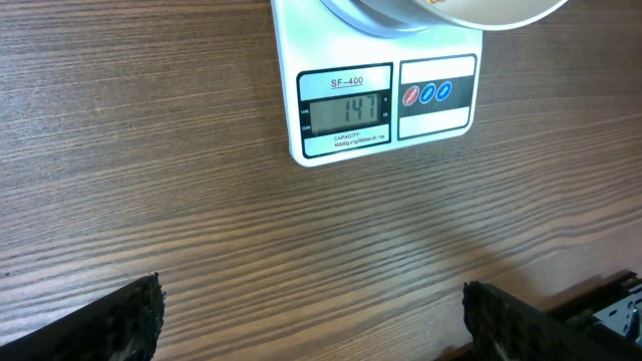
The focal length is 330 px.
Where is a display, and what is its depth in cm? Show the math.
Location: (346, 111)
Endpoints: (343, 98), (347, 127)
Size in the image = sqrt((347 - 343)**2 + (127 - 98)**2) = 29 px
True size ~ 1.9 cm
Depth = focal length * true size / size in the image = 330 * 1.9 / 29 = 21.6 cm
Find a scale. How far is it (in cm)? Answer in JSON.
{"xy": [379, 74], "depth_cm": 21.3}
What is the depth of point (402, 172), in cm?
26.5
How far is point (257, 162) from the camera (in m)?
0.219
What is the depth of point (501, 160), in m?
0.303
